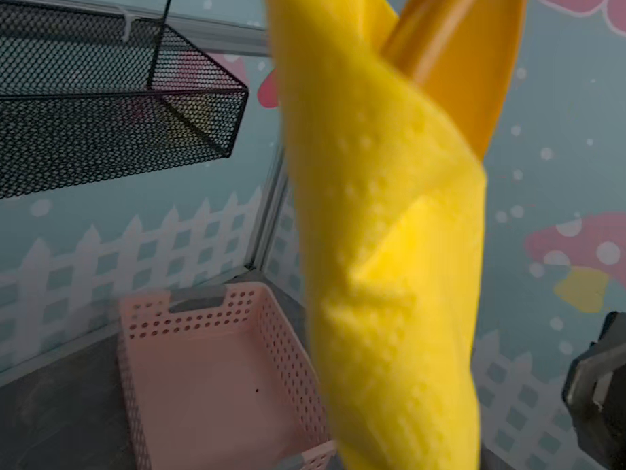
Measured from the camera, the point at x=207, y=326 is 78.6 centimeters away.
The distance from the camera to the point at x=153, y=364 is 72.9 centimeters.
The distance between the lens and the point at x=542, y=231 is 64.4 centimeters.
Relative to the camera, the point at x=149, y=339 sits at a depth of 74.8 centimeters.
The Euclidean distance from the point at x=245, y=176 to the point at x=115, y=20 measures 38.1 centimeters.
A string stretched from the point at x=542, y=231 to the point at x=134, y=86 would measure 58.4 centimeters.
